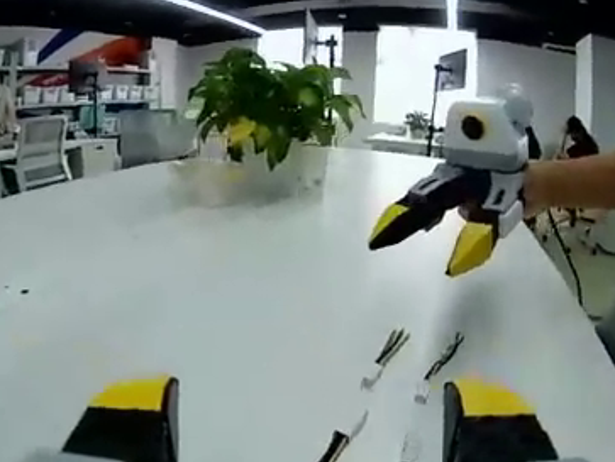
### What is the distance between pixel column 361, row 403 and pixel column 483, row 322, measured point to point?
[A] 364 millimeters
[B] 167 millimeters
B

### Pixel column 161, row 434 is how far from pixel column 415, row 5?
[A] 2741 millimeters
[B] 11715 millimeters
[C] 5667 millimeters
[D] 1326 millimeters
C

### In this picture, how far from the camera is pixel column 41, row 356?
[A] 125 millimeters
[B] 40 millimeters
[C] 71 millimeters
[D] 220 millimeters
D

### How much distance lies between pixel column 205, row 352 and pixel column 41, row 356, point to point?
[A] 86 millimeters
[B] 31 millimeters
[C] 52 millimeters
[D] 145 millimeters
D

